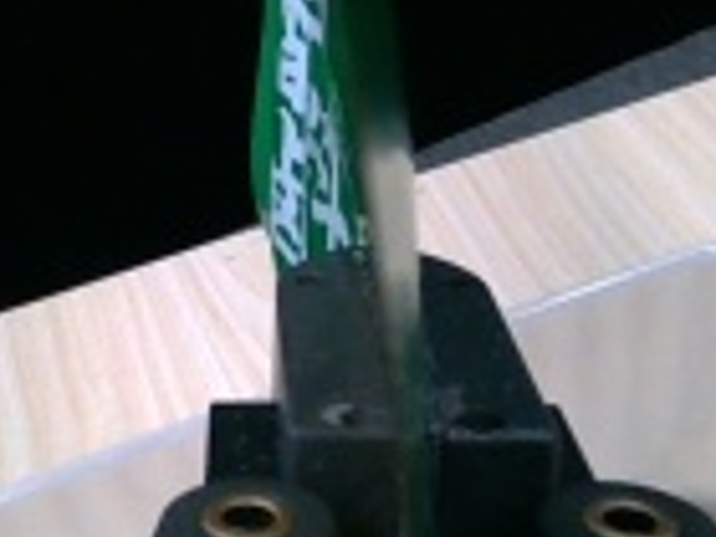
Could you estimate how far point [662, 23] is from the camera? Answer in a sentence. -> That's 108.8 cm.
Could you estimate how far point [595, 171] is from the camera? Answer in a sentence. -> That's 43.6 cm.
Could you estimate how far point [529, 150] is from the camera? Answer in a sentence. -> That's 44.8 cm.
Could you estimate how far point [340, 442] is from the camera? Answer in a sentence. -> That's 7.7 cm.
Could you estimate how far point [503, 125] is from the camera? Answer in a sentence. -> That's 106.8 cm.
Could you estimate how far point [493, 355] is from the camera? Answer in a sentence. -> That's 8.9 cm.
